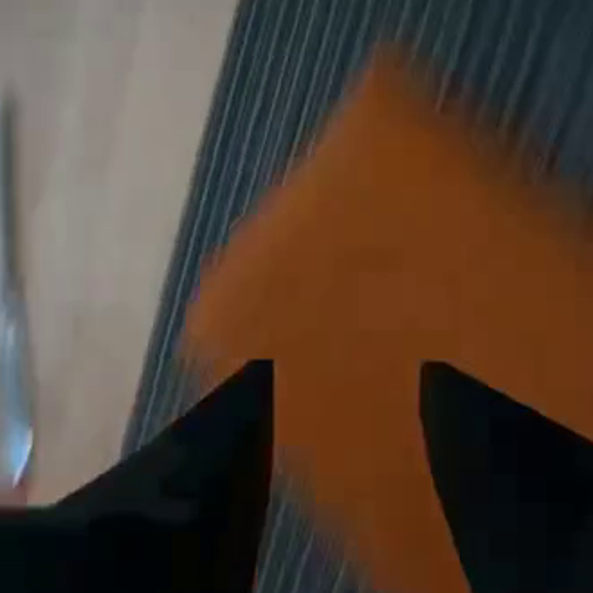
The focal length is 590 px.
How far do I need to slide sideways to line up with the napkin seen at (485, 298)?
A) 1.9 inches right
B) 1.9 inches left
A
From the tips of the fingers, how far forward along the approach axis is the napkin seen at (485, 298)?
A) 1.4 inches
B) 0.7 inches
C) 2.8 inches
C
